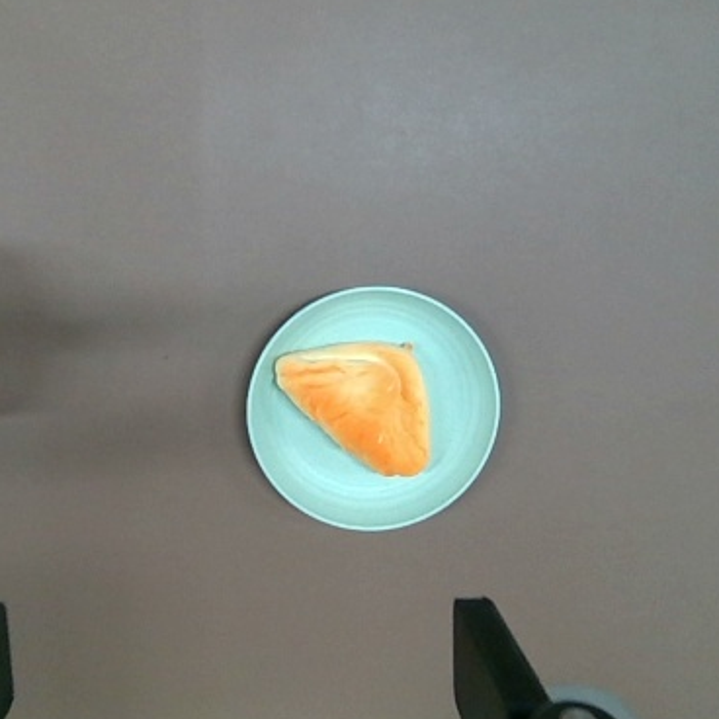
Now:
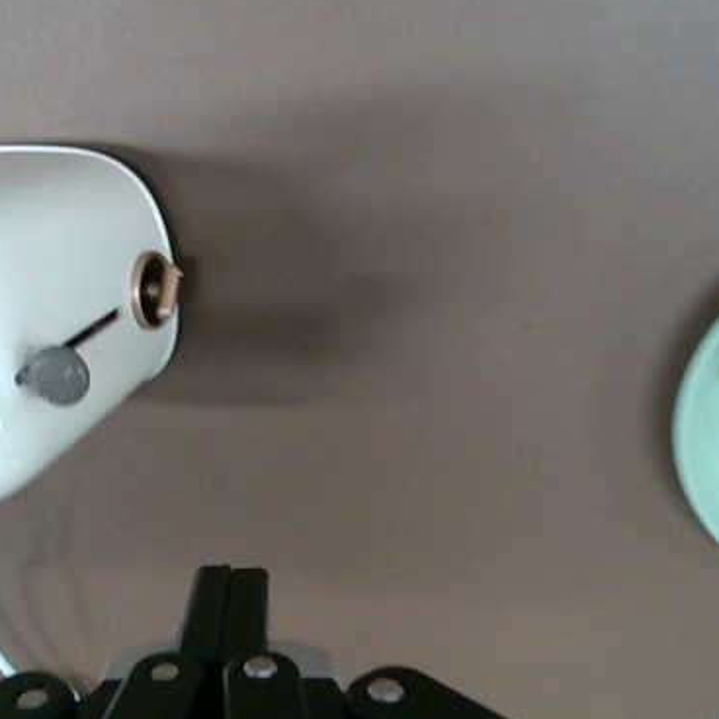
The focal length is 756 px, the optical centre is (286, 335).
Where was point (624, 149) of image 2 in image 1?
[216, 253]
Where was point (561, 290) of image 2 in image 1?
[185, 333]
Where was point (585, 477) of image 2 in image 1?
[203, 456]
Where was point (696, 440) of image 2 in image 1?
[260, 423]
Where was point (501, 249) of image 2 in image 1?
[150, 307]
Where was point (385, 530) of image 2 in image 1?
[74, 505]
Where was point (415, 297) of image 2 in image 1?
[97, 337]
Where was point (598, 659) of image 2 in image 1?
[217, 591]
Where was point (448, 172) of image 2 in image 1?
[119, 260]
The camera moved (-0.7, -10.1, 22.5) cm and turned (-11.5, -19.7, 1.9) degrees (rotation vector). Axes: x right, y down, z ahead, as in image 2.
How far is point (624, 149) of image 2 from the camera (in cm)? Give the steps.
In image 1: (216, 253)
Lens distortion: small
Without the rotation = (216, 253) rotated by (11.5, 19.7, -1.9) degrees = (478, 86)
Disparity in x = 478 - 624 = -146 px
Pixels from centre = 478 - 286 = 192 px
Depth = (focal length * move right - pixels from centre * move ahead) / disparity = (756 * (-0.7) - 192 * 22.5) / (-146) = (-529.2 - 4320) / (-146) = -4849.2 / (-146) = 33.2 cm
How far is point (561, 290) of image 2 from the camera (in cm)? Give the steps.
In image 1: (185, 333)
Lens distortion: small
Without the rotation = (185, 333) rotated by (11.5, 19.7, -1.9) degrees = (447, 176)
Disparity in x = 447 - 561 = -114 px
Pixels from centre = 447 - 286 = 161 px
Depth = (focal length * move right - pixels from centre * move ahead) / disparity = (756 * (-0.7) - 161 * 22.5) / (-114) = (-529.2 - 3622.5) / (-114) = -4151.7 / (-114) = 36.4 cm
